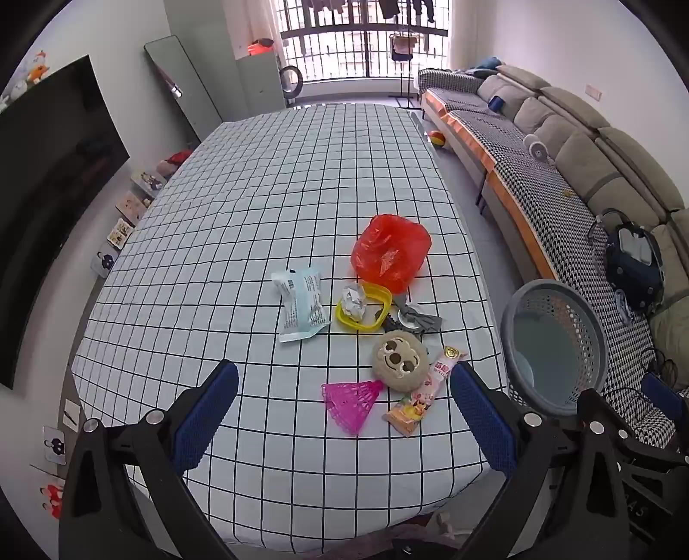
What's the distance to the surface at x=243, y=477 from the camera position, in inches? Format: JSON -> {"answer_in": 10.0}
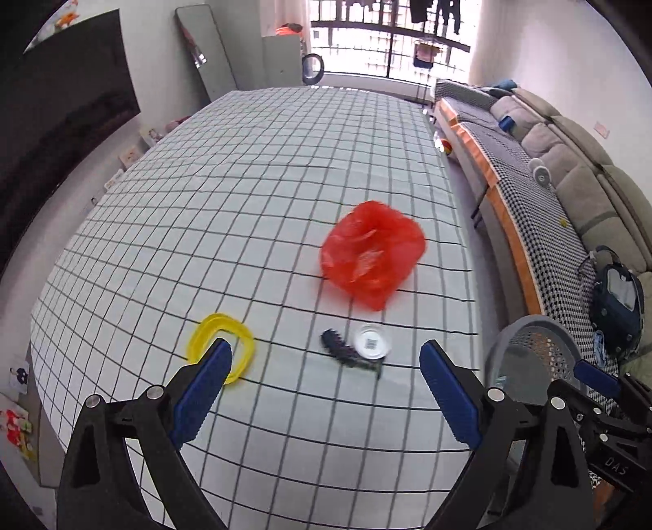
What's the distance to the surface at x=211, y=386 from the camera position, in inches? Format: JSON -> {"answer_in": 3.5}
